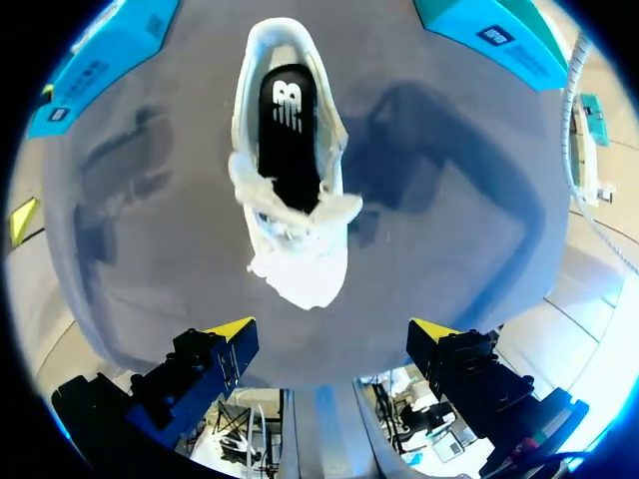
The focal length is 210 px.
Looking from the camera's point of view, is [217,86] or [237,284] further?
[237,284]

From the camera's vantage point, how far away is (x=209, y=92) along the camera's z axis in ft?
0.563

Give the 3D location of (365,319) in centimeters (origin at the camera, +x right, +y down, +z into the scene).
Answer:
(5.0, 11.7, 31.5)

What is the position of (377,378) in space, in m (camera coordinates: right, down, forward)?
(0.238, 0.721, 0.957)

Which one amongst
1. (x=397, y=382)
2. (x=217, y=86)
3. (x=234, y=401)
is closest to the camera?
(x=217, y=86)

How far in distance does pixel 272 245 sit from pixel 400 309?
245mm

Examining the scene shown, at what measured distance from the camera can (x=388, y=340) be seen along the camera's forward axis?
342 millimetres

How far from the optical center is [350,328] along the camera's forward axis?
31.7cm

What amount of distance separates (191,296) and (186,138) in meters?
0.223

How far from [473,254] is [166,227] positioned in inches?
19.09

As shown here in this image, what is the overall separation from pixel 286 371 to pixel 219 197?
317 millimetres

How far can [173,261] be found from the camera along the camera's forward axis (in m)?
0.235

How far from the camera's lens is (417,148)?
0.238m

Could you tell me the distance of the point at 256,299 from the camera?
27.3cm

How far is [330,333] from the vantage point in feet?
1.029

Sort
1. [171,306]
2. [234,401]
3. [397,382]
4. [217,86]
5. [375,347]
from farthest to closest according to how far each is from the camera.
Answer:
[234,401], [397,382], [375,347], [171,306], [217,86]

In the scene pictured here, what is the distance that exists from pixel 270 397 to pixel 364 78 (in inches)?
84.46

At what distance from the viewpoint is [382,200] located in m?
0.255

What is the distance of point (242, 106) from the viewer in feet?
0.406

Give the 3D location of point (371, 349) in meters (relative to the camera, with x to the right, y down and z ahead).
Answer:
(0.069, 0.189, 0.344)

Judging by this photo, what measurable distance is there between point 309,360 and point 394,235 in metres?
0.257

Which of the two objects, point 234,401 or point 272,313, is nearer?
point 272,313

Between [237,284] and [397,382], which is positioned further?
[397,382]
